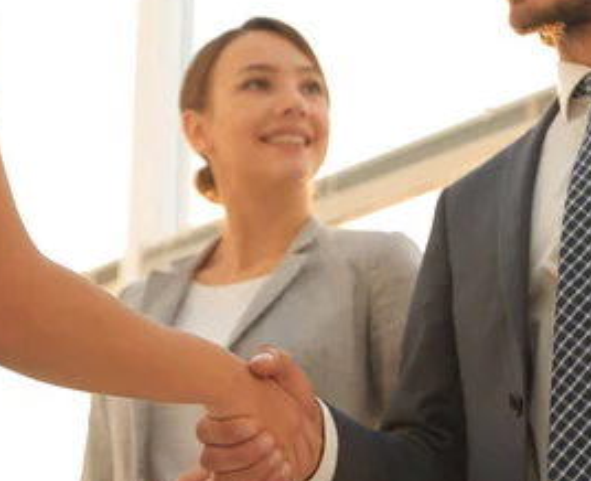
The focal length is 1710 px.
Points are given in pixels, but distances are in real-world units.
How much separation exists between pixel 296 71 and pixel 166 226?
2.08m

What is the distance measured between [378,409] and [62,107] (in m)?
3.32

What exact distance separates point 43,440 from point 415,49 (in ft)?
5.66

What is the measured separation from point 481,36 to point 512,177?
1.96 m

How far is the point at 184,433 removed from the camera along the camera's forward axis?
2573mm

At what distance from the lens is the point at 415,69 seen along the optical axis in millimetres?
4251

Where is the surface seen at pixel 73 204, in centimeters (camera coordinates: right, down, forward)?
(-70, -12, 545)

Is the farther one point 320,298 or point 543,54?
point 543,54

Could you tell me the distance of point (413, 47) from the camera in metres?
4.29

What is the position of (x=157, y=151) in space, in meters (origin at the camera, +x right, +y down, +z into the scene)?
(-0.40, -0.26, 4.96)

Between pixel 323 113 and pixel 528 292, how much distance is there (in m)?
0.94

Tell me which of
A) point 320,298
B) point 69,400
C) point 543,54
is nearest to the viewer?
point 320,298

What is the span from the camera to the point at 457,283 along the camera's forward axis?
2.15 m

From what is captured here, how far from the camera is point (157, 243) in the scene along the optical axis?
4.81 meters

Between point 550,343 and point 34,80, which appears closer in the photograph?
point 550,343

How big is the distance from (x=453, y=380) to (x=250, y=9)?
304cm

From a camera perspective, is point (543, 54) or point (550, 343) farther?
point (543, 54)

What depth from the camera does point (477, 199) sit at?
7.30 ft

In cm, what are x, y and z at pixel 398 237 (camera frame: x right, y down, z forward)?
(16, -1, 264)

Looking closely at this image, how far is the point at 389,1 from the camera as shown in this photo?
14.6ft

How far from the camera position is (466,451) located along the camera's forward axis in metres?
2.16

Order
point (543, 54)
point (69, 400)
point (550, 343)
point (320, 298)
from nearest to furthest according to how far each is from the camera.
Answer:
point (550, 343)
point (320, 298)
point (543, 54)
point (69, 400)

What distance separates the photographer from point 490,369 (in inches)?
79.4
